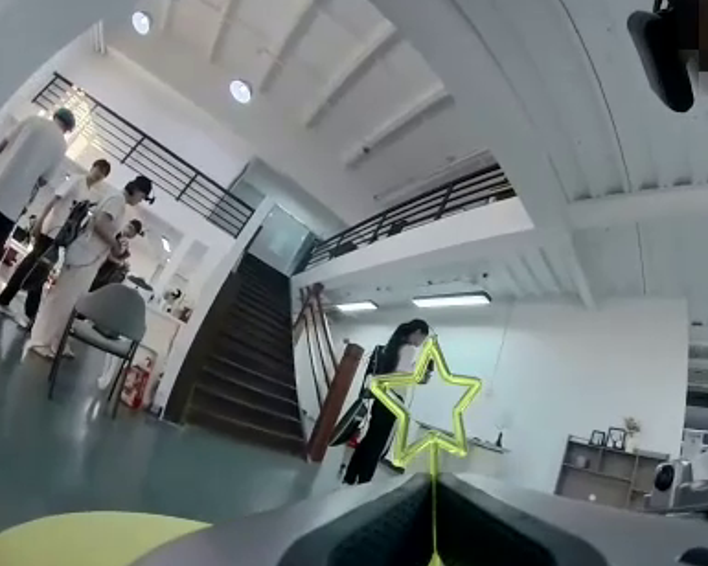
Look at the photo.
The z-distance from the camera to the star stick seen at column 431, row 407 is 2.94 m.
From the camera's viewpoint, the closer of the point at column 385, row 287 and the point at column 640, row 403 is the point at column 640, row 403.
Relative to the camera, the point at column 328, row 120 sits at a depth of 6.29 m.
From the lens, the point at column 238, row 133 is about 6.23 m away.
